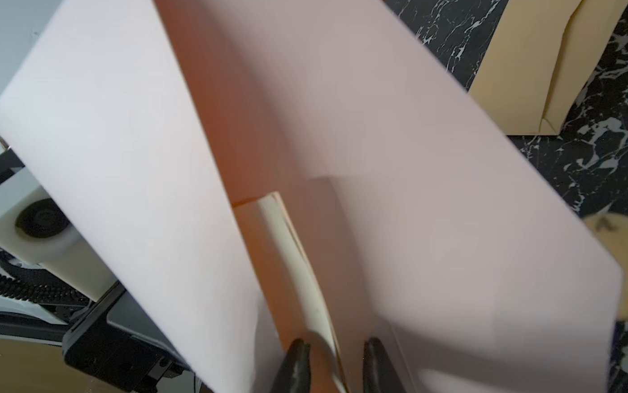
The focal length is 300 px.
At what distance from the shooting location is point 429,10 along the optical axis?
0.464 meters

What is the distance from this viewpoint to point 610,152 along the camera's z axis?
19.1 centimetres

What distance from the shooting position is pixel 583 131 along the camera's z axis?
0.210 meters

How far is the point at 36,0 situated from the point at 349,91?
72.1 centimetres

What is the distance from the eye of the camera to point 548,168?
220 millimetres

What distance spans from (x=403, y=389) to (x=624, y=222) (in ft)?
0.664

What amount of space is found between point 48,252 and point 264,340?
0.411ft

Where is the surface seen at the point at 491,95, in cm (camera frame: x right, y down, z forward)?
(18.3, -9.6, 29.1)

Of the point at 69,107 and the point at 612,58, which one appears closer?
the point at 69,107

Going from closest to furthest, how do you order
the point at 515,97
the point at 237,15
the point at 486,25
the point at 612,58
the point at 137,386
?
the point at 237,15 < the point at 137,386 < the point at 612,58 < the point at 515,97 < the point at 486,25

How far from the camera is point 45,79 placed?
2.81 inches

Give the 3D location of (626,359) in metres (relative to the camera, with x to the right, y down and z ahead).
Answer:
(0.166, 0.081, 0.151)

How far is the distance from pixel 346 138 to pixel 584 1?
1.113 feet

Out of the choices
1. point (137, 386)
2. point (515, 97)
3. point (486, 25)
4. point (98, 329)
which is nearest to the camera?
point (98, 329)

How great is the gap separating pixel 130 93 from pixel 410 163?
0.061 meters

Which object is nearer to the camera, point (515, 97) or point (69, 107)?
point (69, 107)

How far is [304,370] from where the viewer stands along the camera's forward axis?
0.074 meters

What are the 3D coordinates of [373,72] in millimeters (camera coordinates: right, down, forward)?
(12, -23, 59)

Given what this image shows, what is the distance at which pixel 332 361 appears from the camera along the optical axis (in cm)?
8.8

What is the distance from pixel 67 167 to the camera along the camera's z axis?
8.2cm

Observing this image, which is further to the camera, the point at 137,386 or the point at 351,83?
the point at 137,386

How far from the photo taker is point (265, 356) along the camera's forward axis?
0.274 ft

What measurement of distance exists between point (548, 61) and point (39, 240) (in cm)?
37.6
